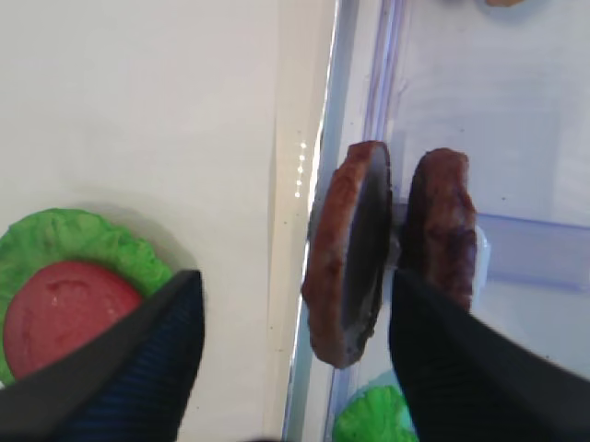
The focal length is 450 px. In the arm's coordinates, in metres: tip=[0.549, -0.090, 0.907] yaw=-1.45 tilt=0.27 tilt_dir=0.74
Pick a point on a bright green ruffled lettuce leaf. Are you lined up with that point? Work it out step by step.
Bright green ruffled lettuce leaf: at (53, 235)
Going straight down, the gripper lands at: (308, 270)
Gap right in the picture ≈ -0.146 m
Gap up in the picture ≈ -0.009 m (measured in the arm's xy plane; from this camera angle, the point appears above the landing spot)
Picture right, in the arm's axes = (cos(yaw), sin(yaw)) = (cos(-1.45), sin(-1.45)) = (0.121, -0.993)
Picture up, in the arm's axes = (-sin(yaw), cos(yaw)) = (0.993, 0.121)
Move = gap right · picture right + gap up · picture up = -0.146 · (0.121, -0.993) + (-0.009) · (0.993, 0.121) = (-0.027, 0.144) m
Target = tip + move = (0.549, -0.090) + (-0.027, 0.144) = (0.522, 0.054) m
Distance to move = √((-0.027)² + 0.144²) = 0.147 m
Lined up (within 0.02 m)? 0.147 ≥ 0.02, so no
